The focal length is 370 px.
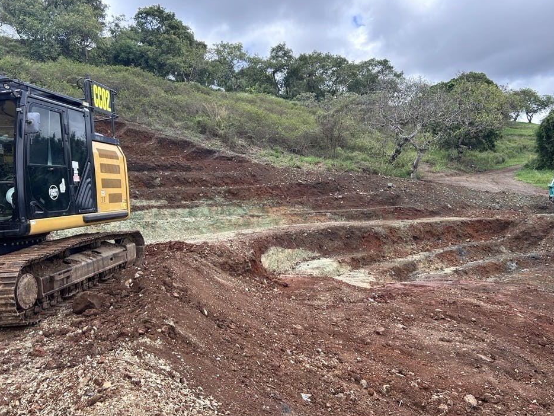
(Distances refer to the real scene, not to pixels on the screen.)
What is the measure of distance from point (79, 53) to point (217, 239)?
23432 millimetres

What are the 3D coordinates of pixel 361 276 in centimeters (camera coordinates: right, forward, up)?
(212, 940, -171)

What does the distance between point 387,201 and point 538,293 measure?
815cm

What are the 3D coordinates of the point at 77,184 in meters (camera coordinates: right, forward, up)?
(-2.82, 5.21, 0.33)

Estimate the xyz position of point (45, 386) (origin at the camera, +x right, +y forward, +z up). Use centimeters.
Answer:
(-180, 290, -139)

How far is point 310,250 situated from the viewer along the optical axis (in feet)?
36.0

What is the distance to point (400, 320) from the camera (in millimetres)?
6117

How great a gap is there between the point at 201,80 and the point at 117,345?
33992 millimetres

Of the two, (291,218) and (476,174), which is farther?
(476,174)

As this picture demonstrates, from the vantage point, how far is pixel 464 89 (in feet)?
87.9

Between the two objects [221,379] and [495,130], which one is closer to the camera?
[221,379]

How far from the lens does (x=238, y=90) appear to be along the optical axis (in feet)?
129

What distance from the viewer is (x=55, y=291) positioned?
4.53m

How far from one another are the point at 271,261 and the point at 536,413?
6.63m

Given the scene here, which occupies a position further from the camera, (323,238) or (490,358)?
(323,238)

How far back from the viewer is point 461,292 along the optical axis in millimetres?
7861

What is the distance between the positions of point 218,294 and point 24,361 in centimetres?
250

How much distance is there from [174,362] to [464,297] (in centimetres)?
627

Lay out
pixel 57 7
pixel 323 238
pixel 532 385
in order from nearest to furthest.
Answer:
pixel 532 385 → pixel 323 238 → pixel 57 7

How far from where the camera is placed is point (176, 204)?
42.0ft

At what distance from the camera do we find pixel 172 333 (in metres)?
3.64

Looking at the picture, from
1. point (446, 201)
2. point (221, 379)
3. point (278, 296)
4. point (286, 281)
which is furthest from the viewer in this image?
point (446, 201)

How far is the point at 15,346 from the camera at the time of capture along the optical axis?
3648mm
